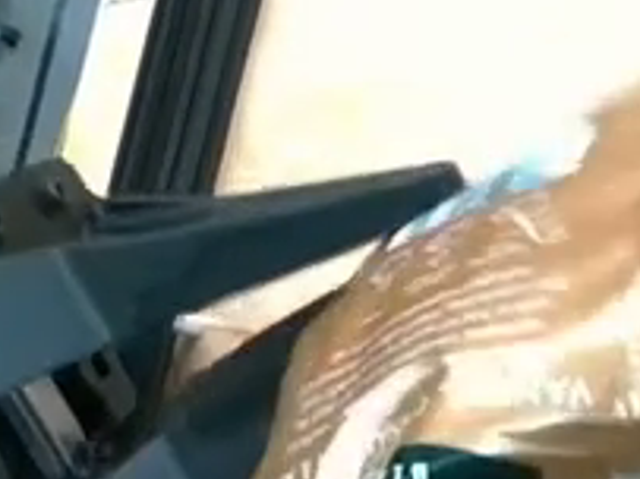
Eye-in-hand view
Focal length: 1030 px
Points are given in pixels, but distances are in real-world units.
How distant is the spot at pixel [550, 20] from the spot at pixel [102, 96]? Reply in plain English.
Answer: roughly 318mm
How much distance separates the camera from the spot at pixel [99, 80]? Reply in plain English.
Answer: 633mm or so.
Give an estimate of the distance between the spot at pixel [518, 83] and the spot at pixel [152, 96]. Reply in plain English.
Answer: Approximately 235mm.
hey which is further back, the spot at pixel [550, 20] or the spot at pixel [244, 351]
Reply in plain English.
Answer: The more distant is the spot at pixel [550, 20].
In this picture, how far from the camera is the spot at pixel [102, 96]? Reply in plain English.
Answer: Estimated at 623mm.
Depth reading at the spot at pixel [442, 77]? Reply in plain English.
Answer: Around 423mm.
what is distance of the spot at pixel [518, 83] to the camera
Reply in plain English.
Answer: The depth is 392mm.
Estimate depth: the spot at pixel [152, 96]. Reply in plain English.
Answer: Somewhere near 559mm.
